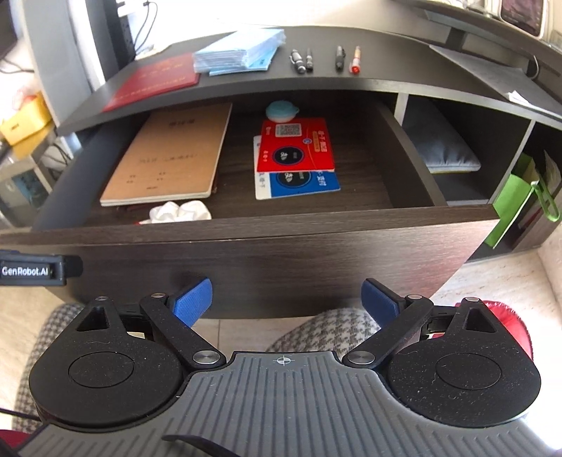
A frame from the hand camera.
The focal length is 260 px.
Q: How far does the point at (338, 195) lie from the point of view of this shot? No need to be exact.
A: about 36 centimetres
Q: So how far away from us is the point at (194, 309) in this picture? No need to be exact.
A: about 10 centimetres
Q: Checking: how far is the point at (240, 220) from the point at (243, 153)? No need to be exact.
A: about 28 centimetres
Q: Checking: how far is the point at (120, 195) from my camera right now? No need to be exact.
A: about 34 centimetres
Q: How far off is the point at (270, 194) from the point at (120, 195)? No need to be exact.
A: about 23 centimetres
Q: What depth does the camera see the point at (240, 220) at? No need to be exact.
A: about 18 centimetres
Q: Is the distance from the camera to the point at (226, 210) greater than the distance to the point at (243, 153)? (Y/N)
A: N
